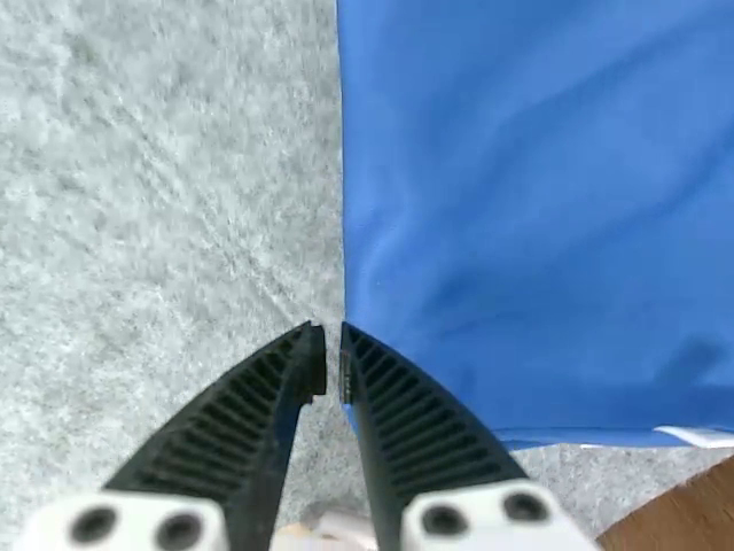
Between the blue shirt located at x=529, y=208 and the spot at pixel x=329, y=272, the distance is 3.1 inches.
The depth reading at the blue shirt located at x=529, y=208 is 6.1 inches.
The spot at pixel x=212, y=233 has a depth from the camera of 7.7 inches.
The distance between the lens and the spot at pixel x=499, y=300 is 6.5 inches.
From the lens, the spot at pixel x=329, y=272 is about 7.8 inches away.
